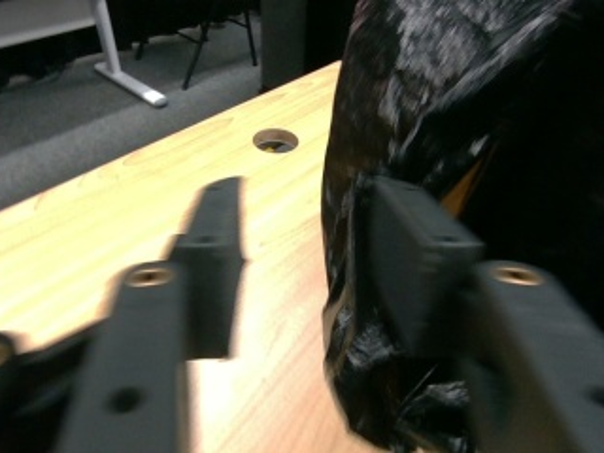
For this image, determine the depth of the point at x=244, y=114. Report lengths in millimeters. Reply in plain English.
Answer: The camera is separated from the point at x=244, y=114 by 487 mm.
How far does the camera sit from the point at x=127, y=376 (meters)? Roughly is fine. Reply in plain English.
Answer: The depth of the point at x=127, y=376 is 0.05 m.
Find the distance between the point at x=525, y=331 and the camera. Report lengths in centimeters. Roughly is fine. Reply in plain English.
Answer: The range from the camera to the point at x=525, y=331 is 6 cm.
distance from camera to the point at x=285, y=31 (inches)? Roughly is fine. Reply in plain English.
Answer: The point at x=285, y=31 sits 56 in from the camera.
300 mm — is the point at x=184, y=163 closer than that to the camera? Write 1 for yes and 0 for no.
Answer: 0
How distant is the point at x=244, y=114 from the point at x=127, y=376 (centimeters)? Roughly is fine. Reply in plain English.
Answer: The direct distance between the point at x=127, y=376 and the point at x=244, y=114 works out to 46 cm.
